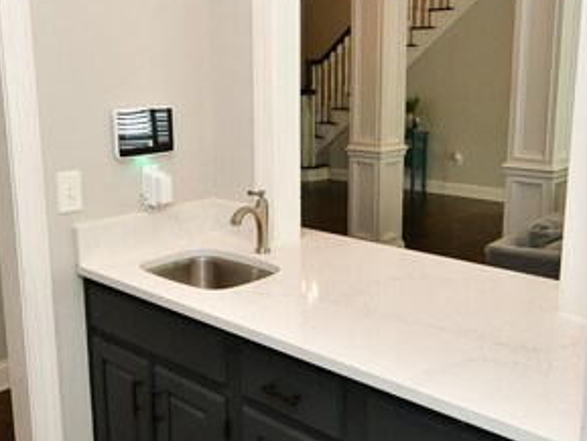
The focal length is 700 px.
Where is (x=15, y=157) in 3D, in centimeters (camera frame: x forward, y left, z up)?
(207, 83, 19)

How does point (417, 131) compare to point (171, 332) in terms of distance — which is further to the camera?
point (417, 131)

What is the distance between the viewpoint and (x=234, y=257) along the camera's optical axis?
7.94 ft

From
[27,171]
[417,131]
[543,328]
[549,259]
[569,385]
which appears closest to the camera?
[569,385]

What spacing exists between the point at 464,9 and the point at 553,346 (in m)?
6.94

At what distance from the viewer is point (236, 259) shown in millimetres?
2410

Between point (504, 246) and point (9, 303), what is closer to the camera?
point (9, 303)

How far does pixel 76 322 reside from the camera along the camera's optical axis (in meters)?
2.32

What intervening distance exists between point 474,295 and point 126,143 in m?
1.21

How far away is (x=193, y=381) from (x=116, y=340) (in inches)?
15.0

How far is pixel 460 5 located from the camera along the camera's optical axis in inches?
313

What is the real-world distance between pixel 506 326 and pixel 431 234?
480 centimetres

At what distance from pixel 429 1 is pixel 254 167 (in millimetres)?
6415

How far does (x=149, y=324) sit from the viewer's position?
6.87ft

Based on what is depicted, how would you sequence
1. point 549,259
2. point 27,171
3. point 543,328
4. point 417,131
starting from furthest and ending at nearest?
1. point 417,131
2. point 549,259
3. point 27,171
4. point 543,328

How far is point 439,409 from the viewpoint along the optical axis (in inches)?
54.7

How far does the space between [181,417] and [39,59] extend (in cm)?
115

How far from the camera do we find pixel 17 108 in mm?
2048

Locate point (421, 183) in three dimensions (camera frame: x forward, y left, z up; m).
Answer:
(8.62, -1.54, 0.45)

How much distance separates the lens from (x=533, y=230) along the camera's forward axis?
142 inches

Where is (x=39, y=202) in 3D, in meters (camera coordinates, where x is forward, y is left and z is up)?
(2.15, 0.79, 0.06)

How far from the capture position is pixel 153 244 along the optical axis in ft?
8.12

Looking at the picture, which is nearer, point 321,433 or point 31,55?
point 321,433
